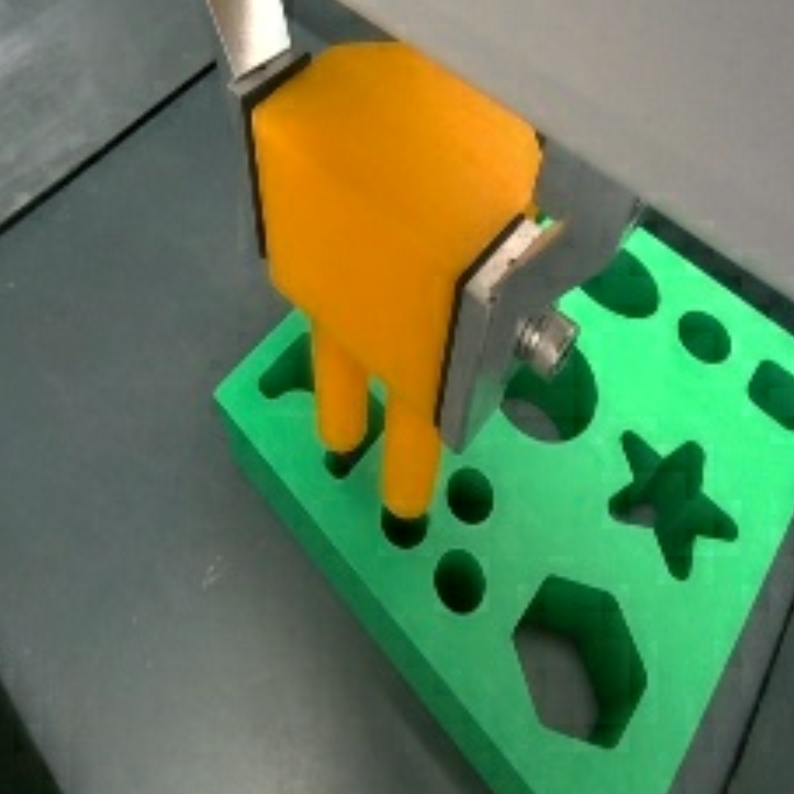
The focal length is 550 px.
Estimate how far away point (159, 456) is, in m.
0.321
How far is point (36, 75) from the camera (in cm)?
40.5
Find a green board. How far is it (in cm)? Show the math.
Location: (680, 424)
Opposite edges: (386, 647), (785, 335)
Size in pixels = √((785 - 386)² + (647 - 335)²) = 507 px
Actual size ≈ 24.2 cm
Depth = focal length × actual size / size in pixels = 550 × 24.2 / 507 = 26.3 cm
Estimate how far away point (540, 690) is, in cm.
26.4
